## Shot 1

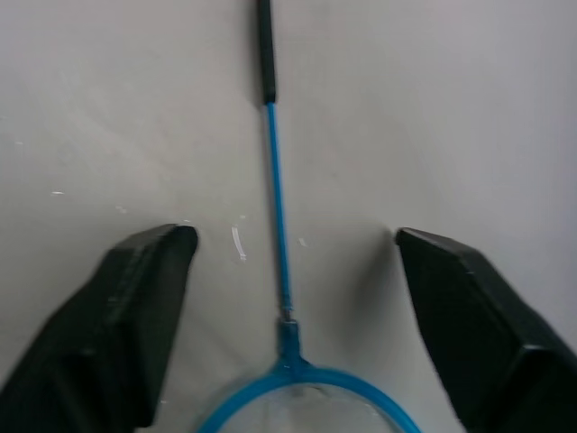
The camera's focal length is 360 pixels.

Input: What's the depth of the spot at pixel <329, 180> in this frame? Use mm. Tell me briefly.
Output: Close to 104 millimetres.
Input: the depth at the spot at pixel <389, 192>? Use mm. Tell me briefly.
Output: Looks like 105 millimetres.
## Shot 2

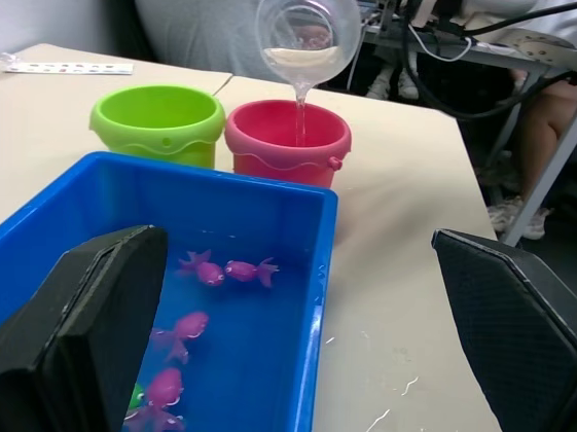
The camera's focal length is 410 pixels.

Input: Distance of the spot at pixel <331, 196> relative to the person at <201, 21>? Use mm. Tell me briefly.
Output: roughly 766 millimetres
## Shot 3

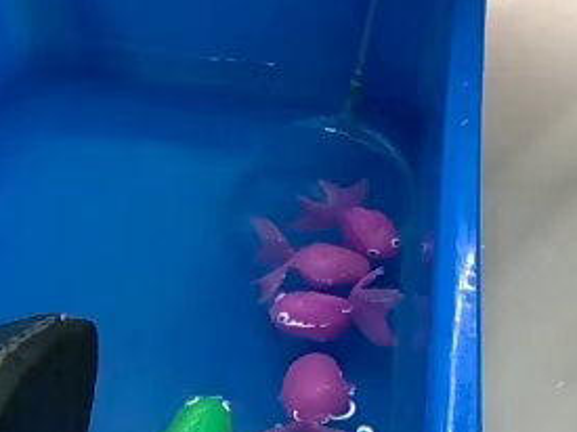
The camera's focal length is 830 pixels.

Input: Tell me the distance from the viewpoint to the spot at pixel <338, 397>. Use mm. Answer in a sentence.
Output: I'd say 213 millimetres.
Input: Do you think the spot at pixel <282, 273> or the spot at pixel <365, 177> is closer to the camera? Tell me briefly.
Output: The spot at pixel <282, 273>, it seems.
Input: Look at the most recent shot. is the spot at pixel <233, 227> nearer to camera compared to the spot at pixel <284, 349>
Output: nope
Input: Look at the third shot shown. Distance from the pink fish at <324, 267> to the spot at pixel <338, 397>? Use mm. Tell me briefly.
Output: Close to 46 millimetres.
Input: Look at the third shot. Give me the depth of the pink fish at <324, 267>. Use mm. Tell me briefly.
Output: Around 246 millimetres.
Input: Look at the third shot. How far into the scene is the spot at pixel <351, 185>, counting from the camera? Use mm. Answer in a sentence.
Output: The depth is 290 millimetres.
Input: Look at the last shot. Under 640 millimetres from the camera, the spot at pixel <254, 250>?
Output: yep
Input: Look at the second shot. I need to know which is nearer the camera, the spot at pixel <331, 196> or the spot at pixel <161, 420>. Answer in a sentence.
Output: The closer one is the spot at pixel <161, 420>.
